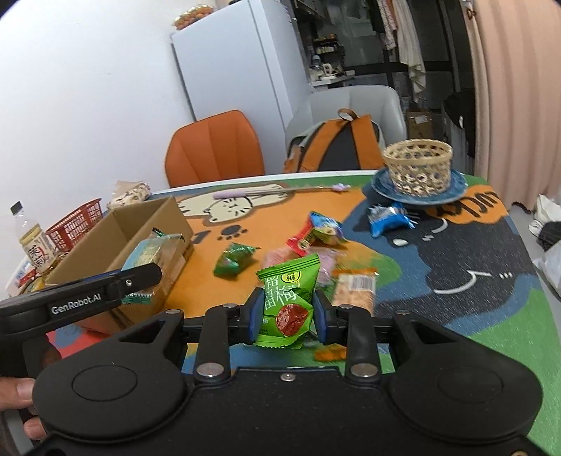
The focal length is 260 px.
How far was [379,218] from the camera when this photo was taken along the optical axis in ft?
1.104

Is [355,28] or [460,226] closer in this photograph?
[460,226]

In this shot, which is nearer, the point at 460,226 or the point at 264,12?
the point at 460,226

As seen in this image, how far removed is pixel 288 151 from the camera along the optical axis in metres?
0.942

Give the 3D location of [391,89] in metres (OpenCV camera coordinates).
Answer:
(0.349, -0.474, 0.734)

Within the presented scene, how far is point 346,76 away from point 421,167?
7.992ft

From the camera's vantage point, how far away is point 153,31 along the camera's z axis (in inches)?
36.02

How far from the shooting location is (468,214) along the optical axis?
324mm

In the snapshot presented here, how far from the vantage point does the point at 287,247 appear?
13.69 inches

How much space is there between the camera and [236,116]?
112.2 centimetres

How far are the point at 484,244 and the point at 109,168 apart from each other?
1180 mm

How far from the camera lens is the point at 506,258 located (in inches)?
9.26

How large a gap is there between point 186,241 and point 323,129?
638 mm

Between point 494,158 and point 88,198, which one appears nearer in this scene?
point 88,198

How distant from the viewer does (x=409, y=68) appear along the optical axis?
1922mm

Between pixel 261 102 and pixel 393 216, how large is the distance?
1.008m

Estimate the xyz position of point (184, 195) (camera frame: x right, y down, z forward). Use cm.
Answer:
(-28.6, -10.1, 68.6)

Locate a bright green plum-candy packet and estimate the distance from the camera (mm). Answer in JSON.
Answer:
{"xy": [288, 302], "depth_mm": 131}
